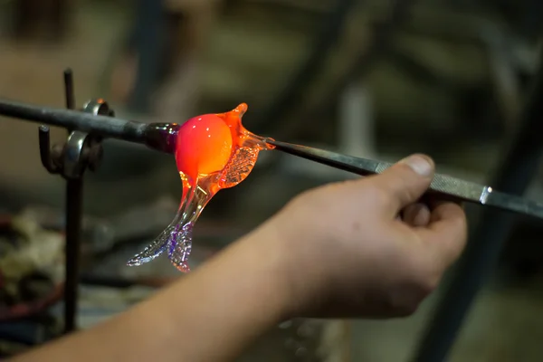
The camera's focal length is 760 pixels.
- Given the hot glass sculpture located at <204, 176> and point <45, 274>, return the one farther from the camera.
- point <45, 274>
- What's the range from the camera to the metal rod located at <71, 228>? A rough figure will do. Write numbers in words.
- fifty-two centimetres
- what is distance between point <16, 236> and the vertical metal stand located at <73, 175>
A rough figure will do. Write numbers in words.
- twenty-three centimetres
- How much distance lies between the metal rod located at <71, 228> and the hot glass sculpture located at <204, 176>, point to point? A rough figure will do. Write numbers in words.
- thirteen centimetres
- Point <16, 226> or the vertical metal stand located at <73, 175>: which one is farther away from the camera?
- point <16, 226>
